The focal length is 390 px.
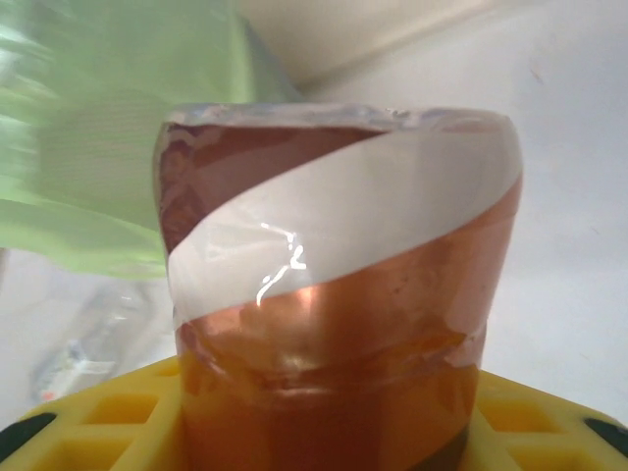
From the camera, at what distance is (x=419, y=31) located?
1.315 ft

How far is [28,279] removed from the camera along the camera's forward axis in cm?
63.3

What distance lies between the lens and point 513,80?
331mm

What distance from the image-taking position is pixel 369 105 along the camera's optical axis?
399 millimetres

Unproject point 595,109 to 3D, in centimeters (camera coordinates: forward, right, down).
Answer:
(29.3, 21.7, -9.7)

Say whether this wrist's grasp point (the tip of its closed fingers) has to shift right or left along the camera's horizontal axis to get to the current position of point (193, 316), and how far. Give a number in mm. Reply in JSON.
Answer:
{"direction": "left", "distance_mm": 19}

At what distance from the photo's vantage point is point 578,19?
0.32 meters

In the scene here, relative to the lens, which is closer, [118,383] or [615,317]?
[118,383]

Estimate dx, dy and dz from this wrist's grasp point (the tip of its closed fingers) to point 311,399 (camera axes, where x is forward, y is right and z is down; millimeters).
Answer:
(-43, -1, -12)

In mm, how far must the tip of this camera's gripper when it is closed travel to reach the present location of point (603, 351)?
247

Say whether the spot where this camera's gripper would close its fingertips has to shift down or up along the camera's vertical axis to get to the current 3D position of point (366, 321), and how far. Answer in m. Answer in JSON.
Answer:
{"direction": "up", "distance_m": 0.022}

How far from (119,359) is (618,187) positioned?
529mm

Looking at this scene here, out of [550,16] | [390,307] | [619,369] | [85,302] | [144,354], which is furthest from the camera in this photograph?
[85,302]

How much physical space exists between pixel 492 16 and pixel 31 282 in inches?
29.06

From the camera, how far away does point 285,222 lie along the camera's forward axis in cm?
5.2

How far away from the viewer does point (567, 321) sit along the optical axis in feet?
0.86

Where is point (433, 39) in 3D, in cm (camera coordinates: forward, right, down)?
(38.4, 12.2, -19.7)

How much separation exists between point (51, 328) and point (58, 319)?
0.058 ft

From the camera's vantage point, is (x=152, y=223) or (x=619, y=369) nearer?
(x=152, y=223)

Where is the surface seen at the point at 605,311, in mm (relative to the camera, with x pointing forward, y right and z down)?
(254, 196, 51)

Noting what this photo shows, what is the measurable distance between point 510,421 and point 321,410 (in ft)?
0.14

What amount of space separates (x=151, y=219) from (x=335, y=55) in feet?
1.07

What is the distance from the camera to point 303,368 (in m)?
0.05

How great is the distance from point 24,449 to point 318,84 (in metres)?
0.45

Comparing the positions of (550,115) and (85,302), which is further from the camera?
(85,302)

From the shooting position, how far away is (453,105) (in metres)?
0.35

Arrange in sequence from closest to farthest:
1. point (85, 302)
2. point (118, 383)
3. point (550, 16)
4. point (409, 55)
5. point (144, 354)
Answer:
point (118, 383) < point (550, 16) < point (409, 55) < point (144, 354) < point (85, 302)
